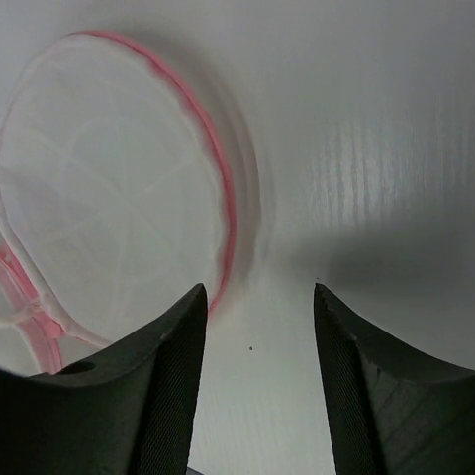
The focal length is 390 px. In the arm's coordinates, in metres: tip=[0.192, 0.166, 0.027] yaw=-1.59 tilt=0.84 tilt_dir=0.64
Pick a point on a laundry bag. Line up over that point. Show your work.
Laundry bag: at (111, 182)
Spot straight below the gripper: (284, 279)
Error right in the image ≈ -0.110 m
Error up in the image ≈ 0.036 m
Image right, in the arm's axes = (cos(yaw), sin(yaw)) = (cos(-1.59), sin(-1.59)) = (-0.019, -1.000)
Image up, in the arm's axes = (-sin(yaw), cos(yaw)) = (1.000, -0.019)
Move = error right × image right + error up × image up = -0.110 × (-0.019, -1.000) + 0.036 × (1.000, -0.019) = (0.038, 0.109) m
Goal = tip + move = (0.192, 0.166) + (0.038, 0.109) = (0.230, 0.275) m
Length of the move = √(0.038² + 0.109²) = 0.115 m
Lined up before the move (within 0.02 m)? 0.115 ≥ 0.02, so no
